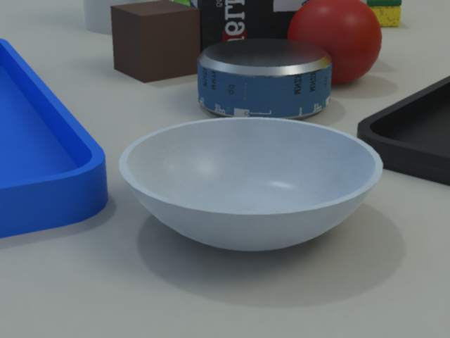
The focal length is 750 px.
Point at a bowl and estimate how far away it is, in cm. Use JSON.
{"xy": [250, 179], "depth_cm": 35.8}
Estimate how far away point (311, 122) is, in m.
0.457
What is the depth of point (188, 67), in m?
0.554
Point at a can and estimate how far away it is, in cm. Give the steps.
Location: (264, 79)
Opposite edges: (197, 76), (330, 81)
Size in pixels = √((330 − 197)² + (81 − 76)²) = 133 px
True size ≈ 8.2 cm
Depth = focal length × true size ÷ size in pixels = 750 × 8.2 ÷ 133 = 46.2 cm
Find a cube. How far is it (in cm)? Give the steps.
Location: (155, 39)
Opposite edges: (112, 43), (200, 38)
Size in pixels = √((200 − 112)² + (43 − 38)²) = 88 px
True size ≈ 6.7 cm
Depth = focal length × true size ÷ size in pixels = 750 × 6.7 ÷ 88 = 57.1 cm
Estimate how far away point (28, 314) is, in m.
0.264
